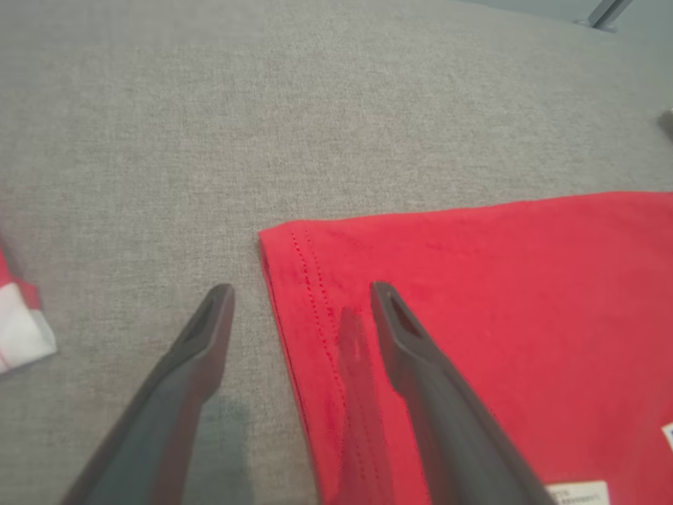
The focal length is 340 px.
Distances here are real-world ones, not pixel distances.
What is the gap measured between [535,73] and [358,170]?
6.89 inches

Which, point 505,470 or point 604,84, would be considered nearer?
point 505,470

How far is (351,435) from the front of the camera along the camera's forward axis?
0.106m

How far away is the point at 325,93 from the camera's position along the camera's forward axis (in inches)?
6.94

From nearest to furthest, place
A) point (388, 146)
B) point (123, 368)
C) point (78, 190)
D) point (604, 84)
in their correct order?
point (123, 368), point (78, 190), point (388, 146), point (604, 84)

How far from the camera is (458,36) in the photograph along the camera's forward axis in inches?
9.61

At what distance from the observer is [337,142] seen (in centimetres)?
16.2

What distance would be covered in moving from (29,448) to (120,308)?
1.74 inches

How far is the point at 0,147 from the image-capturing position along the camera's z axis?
11.7 centimetres

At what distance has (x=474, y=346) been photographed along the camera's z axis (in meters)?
0.129

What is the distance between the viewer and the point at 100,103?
13.8cm

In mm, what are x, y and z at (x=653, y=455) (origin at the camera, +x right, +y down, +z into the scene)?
(119, 76, 128)

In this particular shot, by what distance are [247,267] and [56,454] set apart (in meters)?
0.077

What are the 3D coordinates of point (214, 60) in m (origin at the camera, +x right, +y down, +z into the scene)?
(-0.060, -0.095, 0.169)

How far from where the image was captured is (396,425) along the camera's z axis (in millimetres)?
110

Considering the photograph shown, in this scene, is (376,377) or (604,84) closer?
(376,377)

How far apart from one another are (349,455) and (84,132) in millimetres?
153

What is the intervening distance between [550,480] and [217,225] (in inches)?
5.62

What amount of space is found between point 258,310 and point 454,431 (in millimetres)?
73

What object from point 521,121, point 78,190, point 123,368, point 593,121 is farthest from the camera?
point 593,121

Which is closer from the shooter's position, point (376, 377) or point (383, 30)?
point (376, 377)

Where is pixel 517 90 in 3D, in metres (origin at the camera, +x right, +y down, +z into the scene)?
(0.113, -0.101, 0.226)

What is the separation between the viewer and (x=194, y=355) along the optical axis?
7.6 cm
